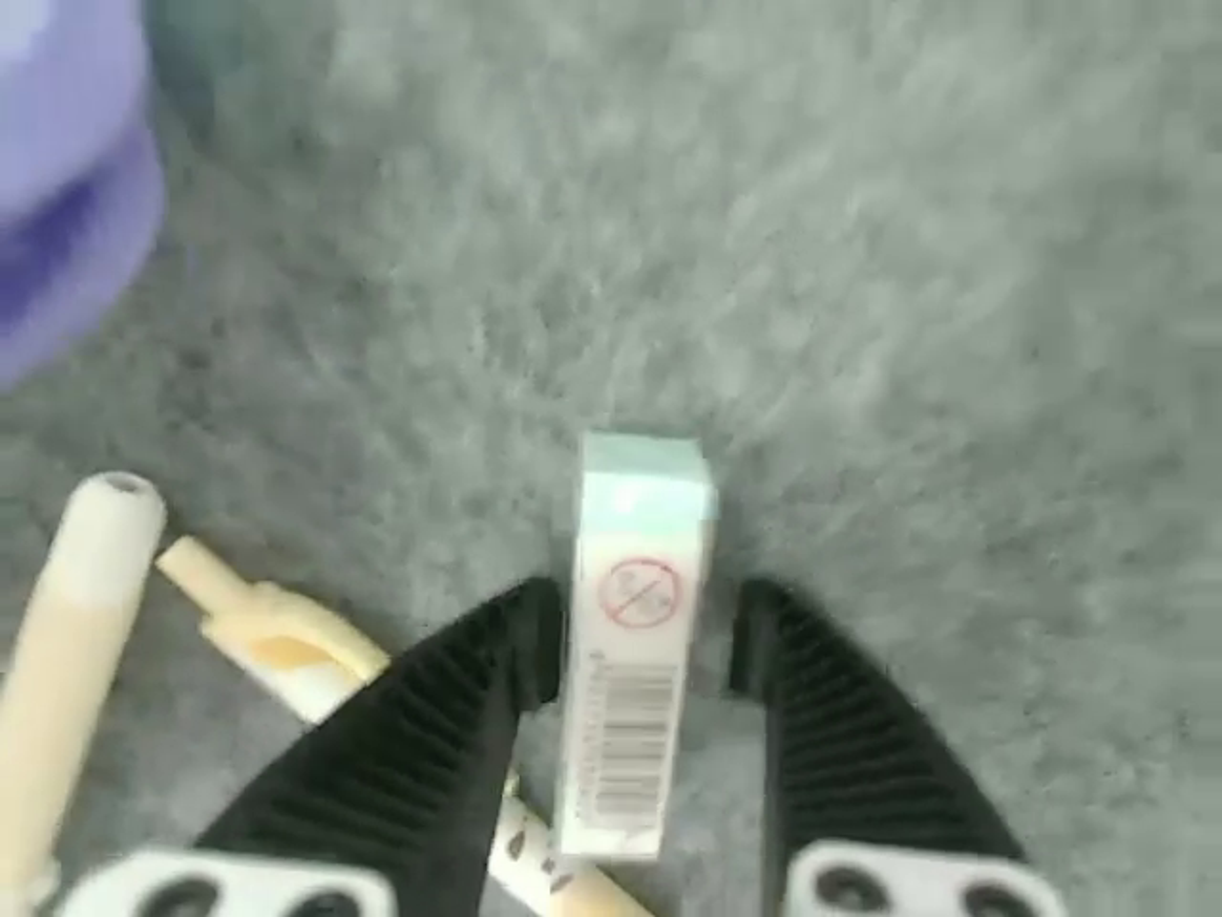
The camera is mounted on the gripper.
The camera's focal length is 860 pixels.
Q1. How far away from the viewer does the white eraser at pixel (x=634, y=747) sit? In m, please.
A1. Estimated at 0.121 m.

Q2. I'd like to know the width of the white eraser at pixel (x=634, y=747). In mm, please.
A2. I'd put it at 15 mm.

